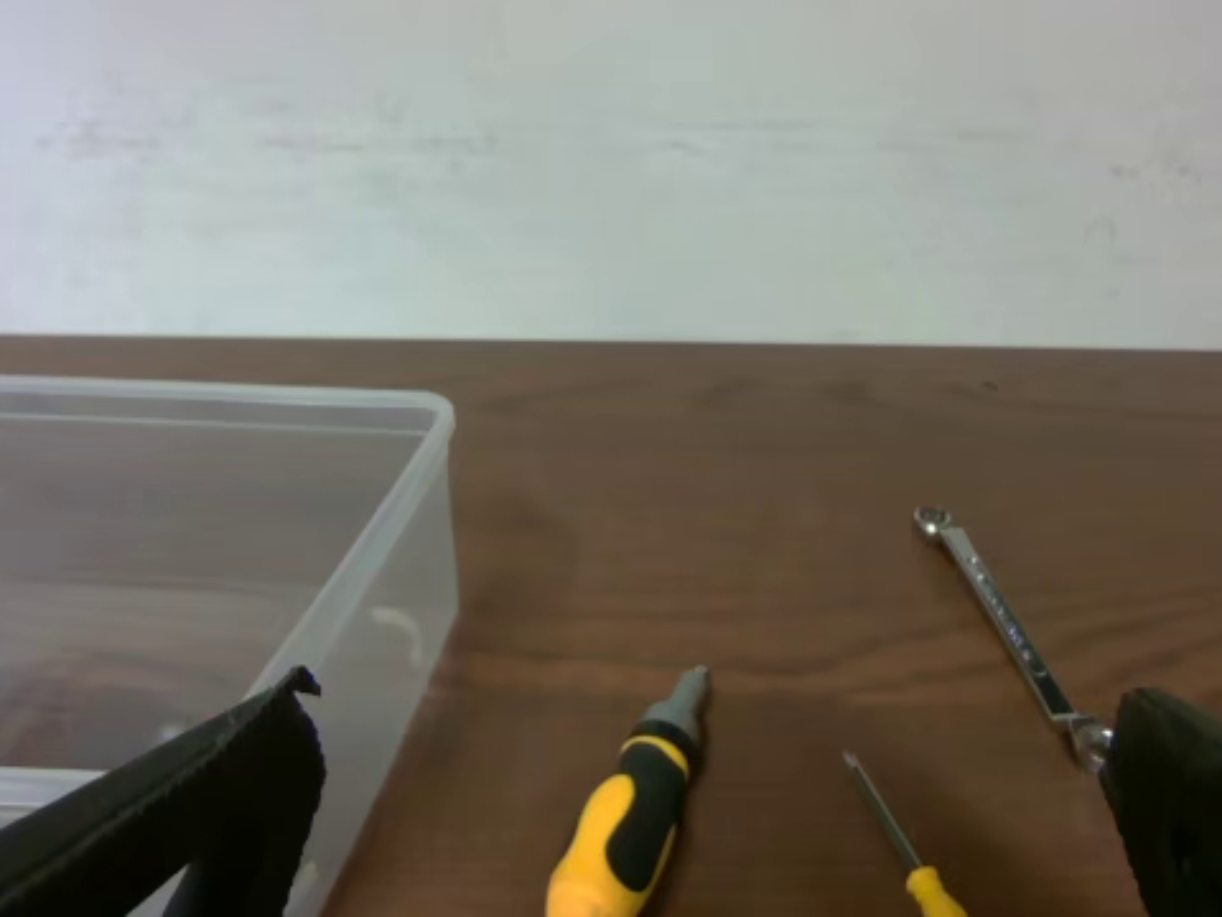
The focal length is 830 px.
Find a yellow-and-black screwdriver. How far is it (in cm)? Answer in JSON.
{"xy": [614, 862], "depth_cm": 23.1}
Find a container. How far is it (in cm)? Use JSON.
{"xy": [179, 536], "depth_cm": 35.9}
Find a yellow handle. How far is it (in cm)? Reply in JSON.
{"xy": [920, 880], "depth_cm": 24.6}
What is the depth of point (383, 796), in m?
0.282
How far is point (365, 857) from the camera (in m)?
0.262
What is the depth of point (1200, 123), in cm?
52.6
